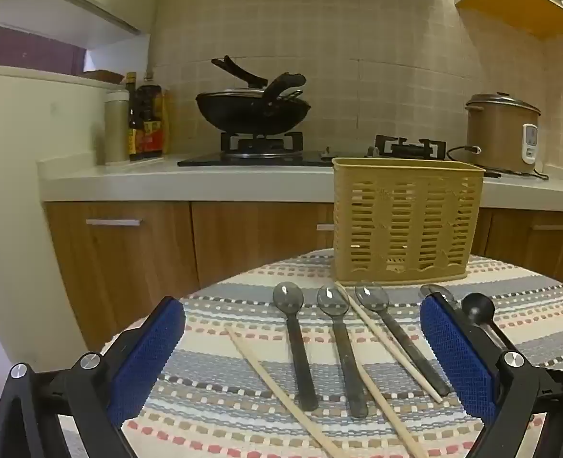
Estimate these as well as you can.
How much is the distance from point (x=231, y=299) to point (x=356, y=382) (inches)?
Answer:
6.8 inches
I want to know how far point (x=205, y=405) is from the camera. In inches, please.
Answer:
7.2 inches
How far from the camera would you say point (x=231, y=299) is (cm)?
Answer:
32.4 centimetres
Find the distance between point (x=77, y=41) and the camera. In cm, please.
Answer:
76.5 centimetres
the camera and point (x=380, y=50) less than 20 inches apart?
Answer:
No
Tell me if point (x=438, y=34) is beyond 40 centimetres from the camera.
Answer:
Yes
